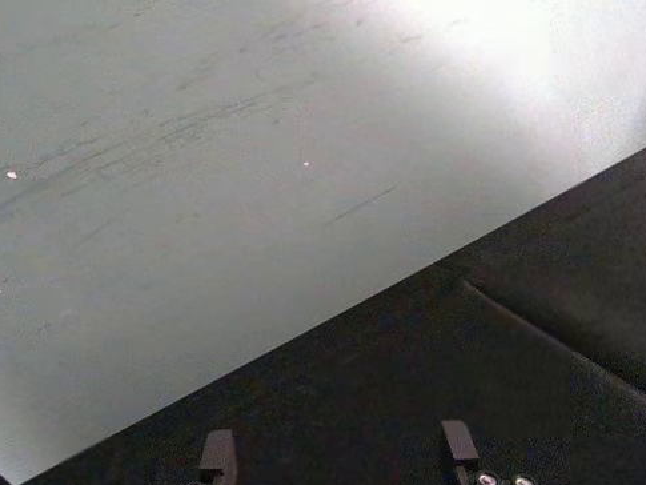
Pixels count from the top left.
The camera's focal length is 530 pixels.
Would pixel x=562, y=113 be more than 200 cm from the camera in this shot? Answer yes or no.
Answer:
no
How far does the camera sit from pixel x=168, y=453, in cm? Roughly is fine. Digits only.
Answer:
36
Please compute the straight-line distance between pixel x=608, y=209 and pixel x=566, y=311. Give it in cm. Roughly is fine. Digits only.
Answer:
12
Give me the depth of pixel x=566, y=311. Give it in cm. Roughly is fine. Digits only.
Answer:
34
